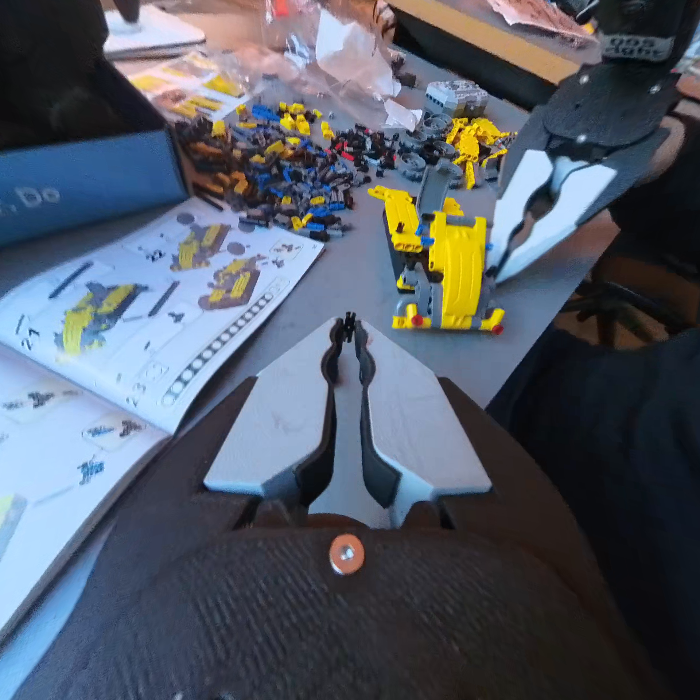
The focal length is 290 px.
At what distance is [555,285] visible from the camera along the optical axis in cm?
28.7

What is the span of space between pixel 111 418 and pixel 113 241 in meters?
0.145

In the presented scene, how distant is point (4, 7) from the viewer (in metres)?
0.177

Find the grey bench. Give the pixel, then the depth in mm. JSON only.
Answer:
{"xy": [352, 265], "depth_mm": 251}

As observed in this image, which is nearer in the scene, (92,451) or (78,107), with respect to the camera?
(92,451)

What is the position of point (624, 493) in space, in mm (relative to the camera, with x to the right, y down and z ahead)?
(169, 88, 181)

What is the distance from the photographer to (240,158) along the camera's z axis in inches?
11.41

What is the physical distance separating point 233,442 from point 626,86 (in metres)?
0.323

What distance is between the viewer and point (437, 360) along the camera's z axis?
0.704ft

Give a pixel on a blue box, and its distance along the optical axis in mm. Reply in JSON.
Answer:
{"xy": [87, 182], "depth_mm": 201}

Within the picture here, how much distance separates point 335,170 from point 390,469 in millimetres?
332

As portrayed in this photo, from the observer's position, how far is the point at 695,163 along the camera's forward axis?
0.255 meters

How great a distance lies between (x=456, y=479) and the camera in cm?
6.6

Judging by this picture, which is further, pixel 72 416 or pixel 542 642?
pixel 72 416

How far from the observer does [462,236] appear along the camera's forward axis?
20.1 centimetres

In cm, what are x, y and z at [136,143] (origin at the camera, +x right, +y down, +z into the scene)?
(-14.9, -14.3, 20.4)

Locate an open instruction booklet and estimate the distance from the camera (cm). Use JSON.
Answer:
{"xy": [151, 310], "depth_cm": 18.3}

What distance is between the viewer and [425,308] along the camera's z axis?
20.8 cm

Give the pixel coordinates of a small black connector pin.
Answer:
[349,322]

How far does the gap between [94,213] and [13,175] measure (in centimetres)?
4.4

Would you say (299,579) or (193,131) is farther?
(193,131)
